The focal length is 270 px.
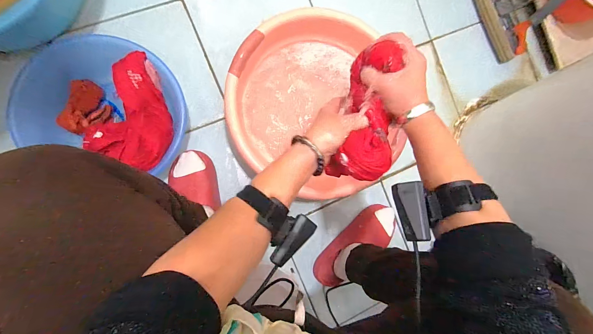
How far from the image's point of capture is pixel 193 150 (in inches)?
24.18

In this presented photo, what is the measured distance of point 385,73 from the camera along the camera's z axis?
353 mm

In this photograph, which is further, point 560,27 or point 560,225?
point 560,27

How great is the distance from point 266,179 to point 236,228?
67 mm

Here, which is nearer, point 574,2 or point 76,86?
point 76,86

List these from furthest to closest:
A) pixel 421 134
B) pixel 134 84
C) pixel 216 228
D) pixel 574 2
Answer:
1. pixel 574 2
2. pixel 134 84
3. pixel 421 134
4. pixel 216 228

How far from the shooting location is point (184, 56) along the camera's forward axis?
2.098 ft

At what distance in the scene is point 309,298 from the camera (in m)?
0.677

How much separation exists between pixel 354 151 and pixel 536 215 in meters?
0.590

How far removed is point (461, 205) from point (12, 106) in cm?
76.0

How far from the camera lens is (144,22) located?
615 millimetres

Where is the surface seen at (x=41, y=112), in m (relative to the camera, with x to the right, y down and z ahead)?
(-0.515, -0.110, 0.552)

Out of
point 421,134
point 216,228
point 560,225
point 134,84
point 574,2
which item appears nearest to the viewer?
point 216,228

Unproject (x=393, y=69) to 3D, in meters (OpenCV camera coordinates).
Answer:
(0.125, -0.125, 0.351)

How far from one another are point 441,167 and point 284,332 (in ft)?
0.833

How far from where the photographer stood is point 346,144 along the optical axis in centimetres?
35.2

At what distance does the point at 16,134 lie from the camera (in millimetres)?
523

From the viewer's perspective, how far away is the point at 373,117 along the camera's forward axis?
0.362 meters

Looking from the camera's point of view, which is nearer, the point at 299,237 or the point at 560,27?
the point at 299,237

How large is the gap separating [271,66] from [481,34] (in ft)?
2.059

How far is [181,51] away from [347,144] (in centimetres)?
49.9

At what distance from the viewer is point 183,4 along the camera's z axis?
64.0 cm

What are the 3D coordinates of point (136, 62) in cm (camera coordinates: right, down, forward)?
(-30.5, -19.9, 52.1)
